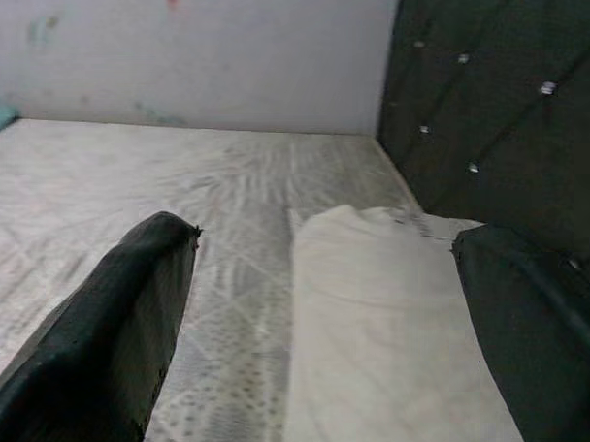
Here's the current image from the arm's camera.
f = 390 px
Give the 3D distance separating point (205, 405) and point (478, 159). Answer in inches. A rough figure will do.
Roughly 23 inches
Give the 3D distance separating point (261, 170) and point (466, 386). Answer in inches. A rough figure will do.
Roughly 32 inches
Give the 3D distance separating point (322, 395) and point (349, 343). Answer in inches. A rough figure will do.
Roughly 2 inches
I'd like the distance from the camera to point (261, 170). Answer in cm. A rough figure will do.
Roughly 108 centimetres
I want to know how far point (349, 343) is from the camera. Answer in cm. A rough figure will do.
Roughly 41 centimetres
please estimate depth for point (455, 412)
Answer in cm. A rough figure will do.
Roughly 33 centimetres
